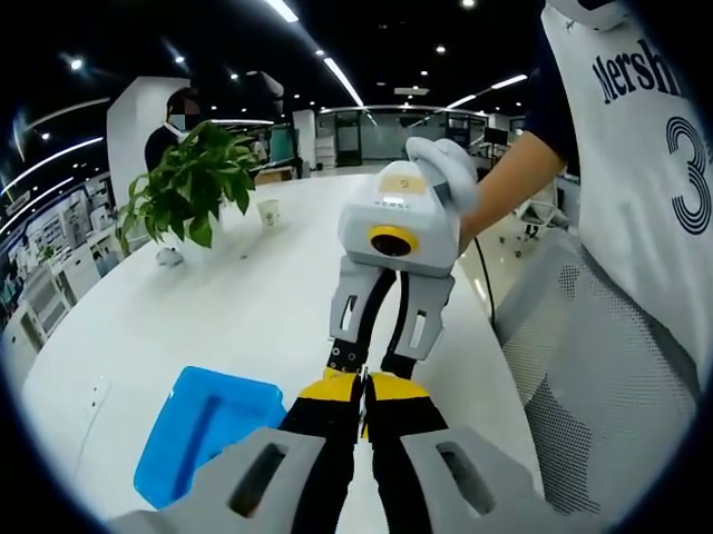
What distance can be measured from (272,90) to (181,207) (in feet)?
4.934

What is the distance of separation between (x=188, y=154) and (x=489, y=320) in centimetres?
67.9

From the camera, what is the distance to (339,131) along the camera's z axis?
17.064 feet

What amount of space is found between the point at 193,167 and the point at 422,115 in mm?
6005

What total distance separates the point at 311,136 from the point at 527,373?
6.289 metres

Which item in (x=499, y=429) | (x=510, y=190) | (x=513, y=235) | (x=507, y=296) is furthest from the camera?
(x=513, y=235)

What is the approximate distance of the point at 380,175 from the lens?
0.419 feet

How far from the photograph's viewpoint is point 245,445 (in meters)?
0.044

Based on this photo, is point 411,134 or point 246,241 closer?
point 246,241

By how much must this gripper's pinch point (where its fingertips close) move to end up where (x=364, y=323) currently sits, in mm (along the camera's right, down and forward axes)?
(0, -19, 51)

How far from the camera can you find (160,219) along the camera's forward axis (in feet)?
1.126

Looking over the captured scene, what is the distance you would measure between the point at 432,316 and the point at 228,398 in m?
0.232

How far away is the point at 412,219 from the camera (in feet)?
0.372

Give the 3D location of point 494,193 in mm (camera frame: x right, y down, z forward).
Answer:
(148, -83, 220)

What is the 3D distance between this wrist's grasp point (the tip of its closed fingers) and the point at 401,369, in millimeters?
41

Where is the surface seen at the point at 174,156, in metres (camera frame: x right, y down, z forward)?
(-0.443, -0.267, 0.379)

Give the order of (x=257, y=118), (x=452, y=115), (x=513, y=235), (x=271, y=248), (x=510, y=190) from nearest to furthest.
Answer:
(x=510, y=190) → (x=271, y=248) → (x=513, y=235) → (x=257, y=118) → (x=452, y=115)

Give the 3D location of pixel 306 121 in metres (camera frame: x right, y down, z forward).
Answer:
(-1.350, -3.712, 5.010)

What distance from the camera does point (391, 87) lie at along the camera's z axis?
423.3 cm

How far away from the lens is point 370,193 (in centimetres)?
12.2

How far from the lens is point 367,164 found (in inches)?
214.06

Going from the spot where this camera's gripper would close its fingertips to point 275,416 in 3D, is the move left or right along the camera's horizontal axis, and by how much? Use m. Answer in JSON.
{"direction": "left", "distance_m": 0.076}

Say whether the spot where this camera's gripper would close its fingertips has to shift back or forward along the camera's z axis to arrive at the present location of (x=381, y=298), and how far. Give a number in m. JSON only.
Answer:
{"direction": "forward", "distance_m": 0.064}

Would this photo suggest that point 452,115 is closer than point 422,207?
No

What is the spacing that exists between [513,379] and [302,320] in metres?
0.295

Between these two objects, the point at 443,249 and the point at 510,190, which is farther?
the point at 510,190

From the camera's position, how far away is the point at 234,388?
0.188 metres
